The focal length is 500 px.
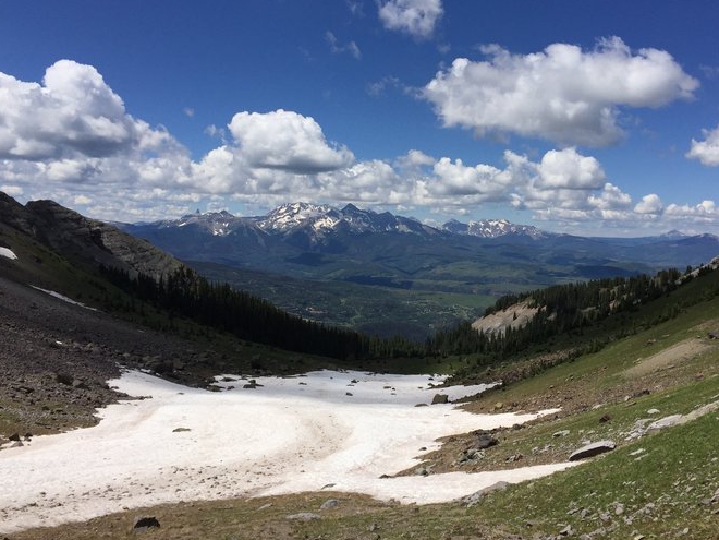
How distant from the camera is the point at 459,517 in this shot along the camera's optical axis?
72.0 feet

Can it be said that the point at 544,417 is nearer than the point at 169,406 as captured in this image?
Yes

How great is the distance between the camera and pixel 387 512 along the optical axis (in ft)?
82.0

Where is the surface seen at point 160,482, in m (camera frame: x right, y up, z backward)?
(-13.14, -14.13, -34.81)

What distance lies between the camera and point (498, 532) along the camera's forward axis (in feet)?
61.4

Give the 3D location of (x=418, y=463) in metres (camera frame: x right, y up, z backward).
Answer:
(4.62, -14.76, -38.76)

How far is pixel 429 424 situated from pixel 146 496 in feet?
105

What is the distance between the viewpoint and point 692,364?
1642 inches

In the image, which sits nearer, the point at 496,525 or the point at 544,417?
the point at 496,525

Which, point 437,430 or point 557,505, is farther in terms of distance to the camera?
point 437,430

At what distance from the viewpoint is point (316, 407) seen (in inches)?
2679

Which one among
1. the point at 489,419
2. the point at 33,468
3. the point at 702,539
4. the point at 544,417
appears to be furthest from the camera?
the point at 489,419

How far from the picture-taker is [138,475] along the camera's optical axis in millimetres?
35797

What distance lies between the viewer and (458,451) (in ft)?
125

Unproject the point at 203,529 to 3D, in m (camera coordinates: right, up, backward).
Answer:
(-7.31, -12.23, -24.60)

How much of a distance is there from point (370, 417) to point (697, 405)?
133 ft

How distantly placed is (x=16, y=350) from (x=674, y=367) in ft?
243

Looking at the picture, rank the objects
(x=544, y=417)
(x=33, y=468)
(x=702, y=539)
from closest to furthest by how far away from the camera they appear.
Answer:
1. (x=702, y=539)
2. (x=33, y=468)
3. (x=544, y=417)

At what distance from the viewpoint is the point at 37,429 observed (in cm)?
4271

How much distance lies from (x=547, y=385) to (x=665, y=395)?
30.9m

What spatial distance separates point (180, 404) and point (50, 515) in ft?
123

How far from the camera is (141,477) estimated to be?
35401 mm

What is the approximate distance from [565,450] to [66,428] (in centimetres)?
4060
